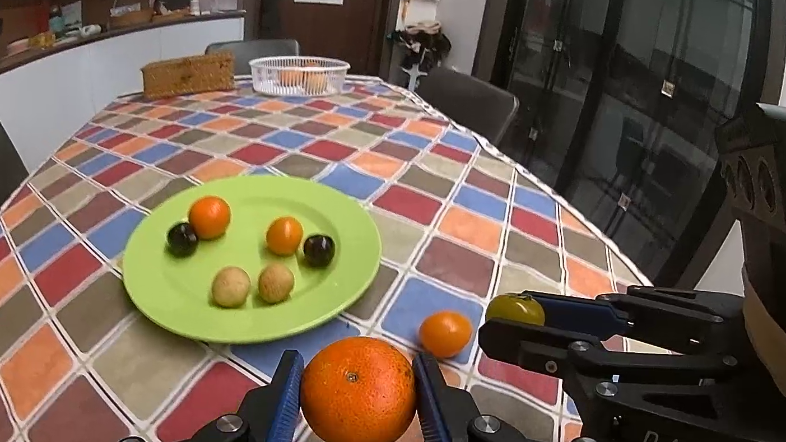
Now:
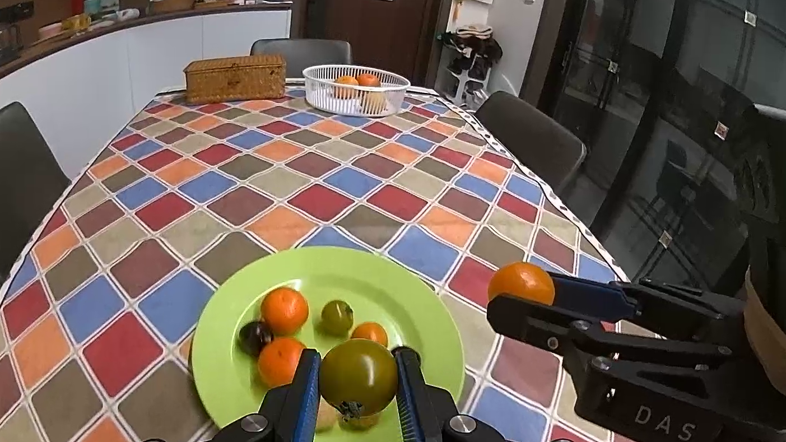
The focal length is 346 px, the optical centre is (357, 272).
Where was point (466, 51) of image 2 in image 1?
[415, 47]
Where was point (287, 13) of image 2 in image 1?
[241, 21]
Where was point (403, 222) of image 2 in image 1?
[334, 162]
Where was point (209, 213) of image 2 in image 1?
[158, 170]
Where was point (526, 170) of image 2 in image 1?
[463, 129]
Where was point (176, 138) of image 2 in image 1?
[132, 124]
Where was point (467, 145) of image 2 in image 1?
[404, 113]
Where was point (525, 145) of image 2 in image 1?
[462, 109]
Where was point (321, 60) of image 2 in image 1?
[269, 54]
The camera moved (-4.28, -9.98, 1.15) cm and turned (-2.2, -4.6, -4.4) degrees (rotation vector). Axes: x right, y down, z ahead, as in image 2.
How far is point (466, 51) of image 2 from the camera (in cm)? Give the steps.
Same point in image 1: (415, 47)
Lens distortion: too large to triangulate
Depth by eye: about 161.6 cm
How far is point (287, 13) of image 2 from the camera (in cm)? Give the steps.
Same point in image 1: (241, 21)
Lens distortion: too large to triangulate
Depth by eye: about 136.3 cm
